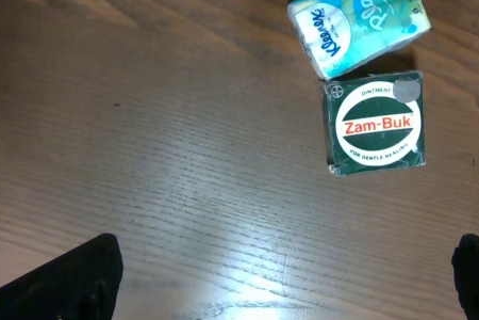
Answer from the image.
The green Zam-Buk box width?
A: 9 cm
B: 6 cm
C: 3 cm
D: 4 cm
B

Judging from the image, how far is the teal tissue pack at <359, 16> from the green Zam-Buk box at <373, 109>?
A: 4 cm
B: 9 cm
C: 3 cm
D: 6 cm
D

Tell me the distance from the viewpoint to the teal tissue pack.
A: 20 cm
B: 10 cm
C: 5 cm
A

